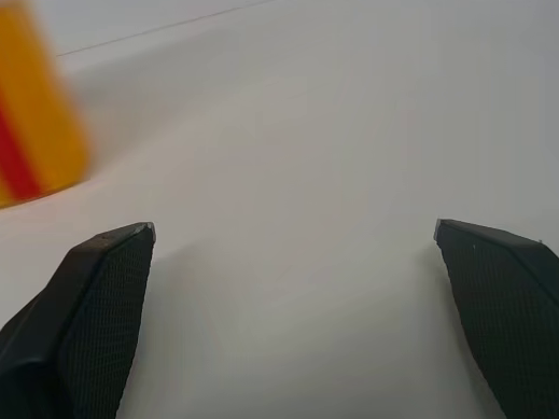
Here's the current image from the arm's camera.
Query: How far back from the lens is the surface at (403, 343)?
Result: 9.4 cm.
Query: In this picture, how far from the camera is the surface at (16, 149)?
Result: 12.4 cm.
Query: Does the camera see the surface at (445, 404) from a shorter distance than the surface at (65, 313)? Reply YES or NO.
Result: NO.
